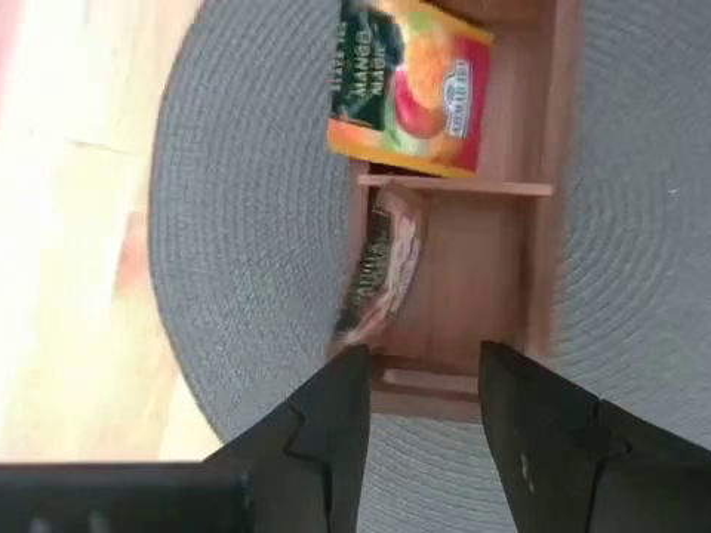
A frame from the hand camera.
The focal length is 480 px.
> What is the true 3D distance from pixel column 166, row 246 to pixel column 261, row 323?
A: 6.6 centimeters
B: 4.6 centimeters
A
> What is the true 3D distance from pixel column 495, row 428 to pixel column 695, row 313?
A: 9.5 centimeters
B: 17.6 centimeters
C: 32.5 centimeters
B
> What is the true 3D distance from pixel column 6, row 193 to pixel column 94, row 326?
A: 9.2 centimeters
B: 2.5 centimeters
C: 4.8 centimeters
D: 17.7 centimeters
A
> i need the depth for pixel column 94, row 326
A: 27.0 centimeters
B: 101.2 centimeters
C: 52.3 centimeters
A
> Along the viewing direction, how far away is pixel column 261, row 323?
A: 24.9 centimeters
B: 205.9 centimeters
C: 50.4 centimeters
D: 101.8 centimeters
A
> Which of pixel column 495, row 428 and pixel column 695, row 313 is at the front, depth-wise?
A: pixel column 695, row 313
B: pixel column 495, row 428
B
